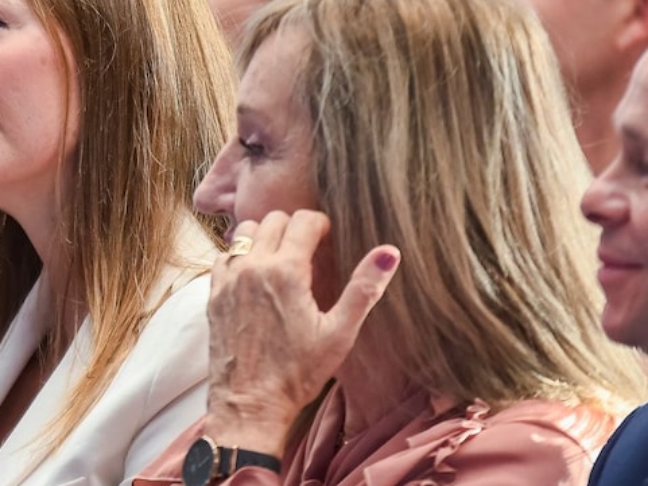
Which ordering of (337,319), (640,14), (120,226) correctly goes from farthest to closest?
(640,14), (120,226), (337,319)

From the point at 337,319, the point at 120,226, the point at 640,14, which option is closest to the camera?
the point at 337,319

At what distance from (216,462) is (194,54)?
1272mm

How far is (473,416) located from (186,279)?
1.09 meters

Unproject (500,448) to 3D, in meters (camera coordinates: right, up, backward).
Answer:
(0.16, -0.19, -3.78)

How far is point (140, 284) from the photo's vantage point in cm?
493

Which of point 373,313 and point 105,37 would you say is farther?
point 105,37

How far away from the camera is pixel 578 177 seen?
425cm

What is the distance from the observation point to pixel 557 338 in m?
4.05

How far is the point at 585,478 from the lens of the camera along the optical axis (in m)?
3.87

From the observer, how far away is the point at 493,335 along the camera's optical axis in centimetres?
398

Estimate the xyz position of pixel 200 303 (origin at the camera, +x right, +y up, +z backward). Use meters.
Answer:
(-0.15, -0.07, -4.77)

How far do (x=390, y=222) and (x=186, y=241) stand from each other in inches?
42.2

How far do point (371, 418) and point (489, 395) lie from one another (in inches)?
8.9

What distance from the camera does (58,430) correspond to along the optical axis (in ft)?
15.4

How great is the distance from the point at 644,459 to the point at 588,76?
11.0ft

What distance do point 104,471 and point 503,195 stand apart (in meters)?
0.75

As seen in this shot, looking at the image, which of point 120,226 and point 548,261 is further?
point 120,226

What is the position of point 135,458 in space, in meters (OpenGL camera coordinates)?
(-0.21, -0.25, -4.62)

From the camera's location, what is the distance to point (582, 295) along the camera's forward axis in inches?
162

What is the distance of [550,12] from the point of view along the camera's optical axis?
7047mm

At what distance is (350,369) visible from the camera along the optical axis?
13.6 ft

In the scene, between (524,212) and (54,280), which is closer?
(524,212)
